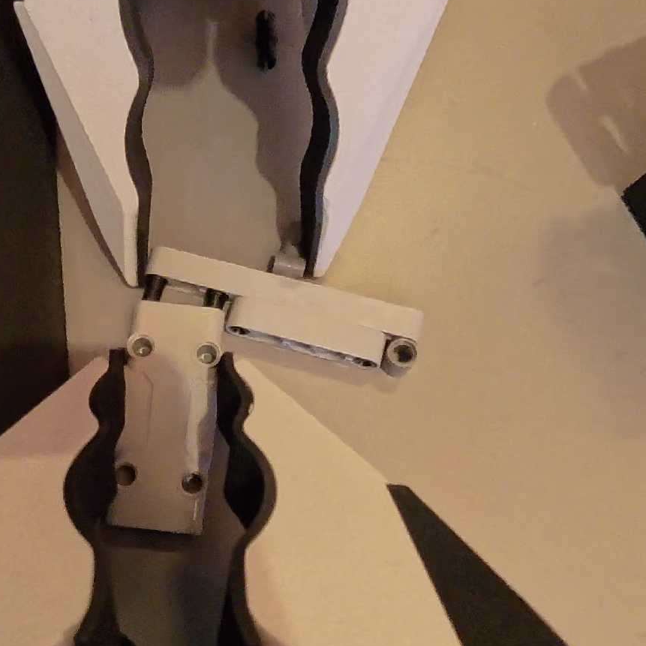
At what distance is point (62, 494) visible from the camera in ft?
0.264

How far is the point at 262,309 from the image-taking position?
0.156 m

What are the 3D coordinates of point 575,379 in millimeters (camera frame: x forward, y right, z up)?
(174, 60, -17)

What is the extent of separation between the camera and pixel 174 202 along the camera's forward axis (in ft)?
0.550

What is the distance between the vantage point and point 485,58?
202mm

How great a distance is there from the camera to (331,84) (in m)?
0.135

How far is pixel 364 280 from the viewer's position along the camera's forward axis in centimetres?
17.1

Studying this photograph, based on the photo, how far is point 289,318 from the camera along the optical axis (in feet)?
0.516

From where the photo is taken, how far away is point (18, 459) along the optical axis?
0.086 metres

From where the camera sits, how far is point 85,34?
11.9 cm
